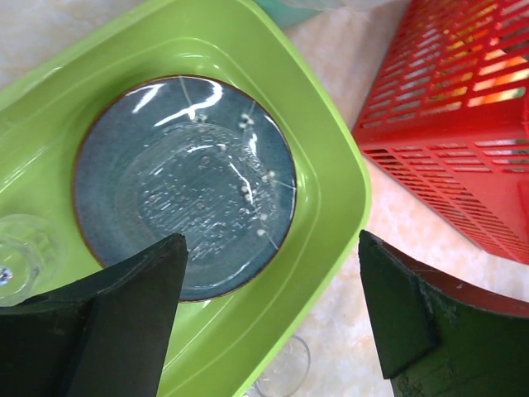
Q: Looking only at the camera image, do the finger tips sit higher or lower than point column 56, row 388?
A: Higher.
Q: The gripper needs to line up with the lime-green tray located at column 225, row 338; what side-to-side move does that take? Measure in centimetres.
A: 4.6 centimetres left.
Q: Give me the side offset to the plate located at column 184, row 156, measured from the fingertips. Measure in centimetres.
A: 8.2 centimetres left.
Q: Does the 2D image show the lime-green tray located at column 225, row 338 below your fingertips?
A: Yes.
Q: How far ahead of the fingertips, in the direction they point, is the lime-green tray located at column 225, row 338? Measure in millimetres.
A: 21 millimetres.
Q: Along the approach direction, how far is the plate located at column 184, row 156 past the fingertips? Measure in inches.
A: 5.7 inches.
